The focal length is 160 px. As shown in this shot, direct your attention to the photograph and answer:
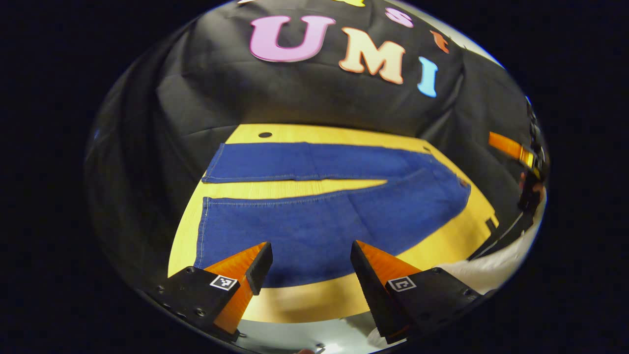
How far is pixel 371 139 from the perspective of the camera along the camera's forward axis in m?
0.677

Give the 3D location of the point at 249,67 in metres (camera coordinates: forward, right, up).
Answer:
(0.431, -0.260, 0.509)

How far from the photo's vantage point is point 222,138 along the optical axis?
639 mm

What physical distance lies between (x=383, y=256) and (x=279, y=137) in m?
0.562

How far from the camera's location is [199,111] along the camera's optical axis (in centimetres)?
50.6

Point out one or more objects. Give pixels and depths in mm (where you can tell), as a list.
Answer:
- tabletop (442, 246)
- jeans (314, 217): 287 mm

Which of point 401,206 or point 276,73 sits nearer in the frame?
point 401,206

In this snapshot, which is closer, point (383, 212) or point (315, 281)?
point (315, 281)

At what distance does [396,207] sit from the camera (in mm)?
324

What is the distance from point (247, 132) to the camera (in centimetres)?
58.4

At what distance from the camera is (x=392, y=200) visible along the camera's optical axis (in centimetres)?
34.4

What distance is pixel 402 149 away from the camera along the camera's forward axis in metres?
0.611

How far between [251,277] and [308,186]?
0.969 feet

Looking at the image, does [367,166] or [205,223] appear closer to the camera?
[205,223]

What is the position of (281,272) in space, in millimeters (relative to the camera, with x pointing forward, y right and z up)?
(191, -49, -154)

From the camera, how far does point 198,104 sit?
482 mm

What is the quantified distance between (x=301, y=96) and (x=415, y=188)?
58.0cm

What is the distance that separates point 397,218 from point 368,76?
0.641 m
